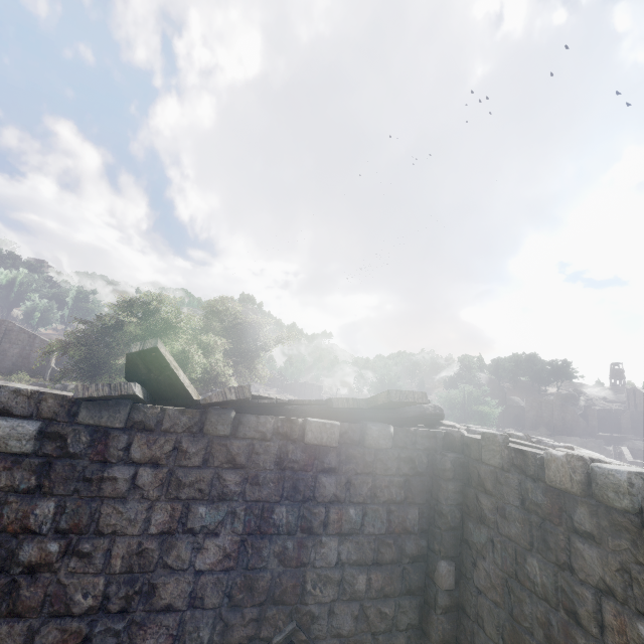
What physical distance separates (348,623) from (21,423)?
16.6ft

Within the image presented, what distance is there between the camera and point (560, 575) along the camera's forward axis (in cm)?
355

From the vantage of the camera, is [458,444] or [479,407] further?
[479,407]

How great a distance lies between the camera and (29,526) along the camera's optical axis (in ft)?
12.3

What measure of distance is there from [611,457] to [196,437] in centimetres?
7022

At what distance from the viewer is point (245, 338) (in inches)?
1227

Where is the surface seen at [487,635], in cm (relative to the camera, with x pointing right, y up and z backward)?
(216, -409, -420)

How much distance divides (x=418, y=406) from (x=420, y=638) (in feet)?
11.2

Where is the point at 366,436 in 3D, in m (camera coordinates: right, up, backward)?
(0.71, -1.81, -5.09)

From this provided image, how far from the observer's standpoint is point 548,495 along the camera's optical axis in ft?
12.6

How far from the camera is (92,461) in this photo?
4066mm

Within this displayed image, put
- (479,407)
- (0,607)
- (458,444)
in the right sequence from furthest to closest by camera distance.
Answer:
(479,407) > (458,444) > (0,607)

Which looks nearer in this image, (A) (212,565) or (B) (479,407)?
(A) (212,565)

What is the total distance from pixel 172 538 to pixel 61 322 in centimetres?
9048

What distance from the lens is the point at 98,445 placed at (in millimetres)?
4117

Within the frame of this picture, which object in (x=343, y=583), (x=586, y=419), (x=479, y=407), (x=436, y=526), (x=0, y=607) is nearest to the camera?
(x=0, y=607)

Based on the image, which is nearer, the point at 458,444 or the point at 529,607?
the point at 529,607

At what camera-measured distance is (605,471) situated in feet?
10.7

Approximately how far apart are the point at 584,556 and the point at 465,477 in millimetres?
1853

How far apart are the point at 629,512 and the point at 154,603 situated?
5.33 m

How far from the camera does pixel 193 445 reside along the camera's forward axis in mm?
4445

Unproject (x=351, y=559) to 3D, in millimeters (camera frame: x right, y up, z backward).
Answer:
(436, -3493, -4727)

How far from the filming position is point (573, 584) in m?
3.42
